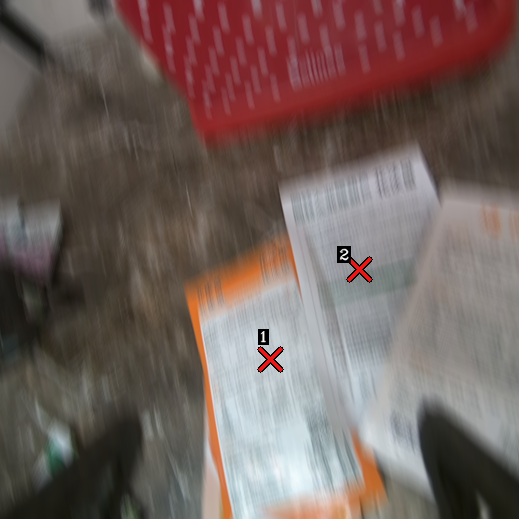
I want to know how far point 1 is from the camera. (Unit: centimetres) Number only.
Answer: 21.5
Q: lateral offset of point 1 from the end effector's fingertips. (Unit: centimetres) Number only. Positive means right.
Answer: -0.7
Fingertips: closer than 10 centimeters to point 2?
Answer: no
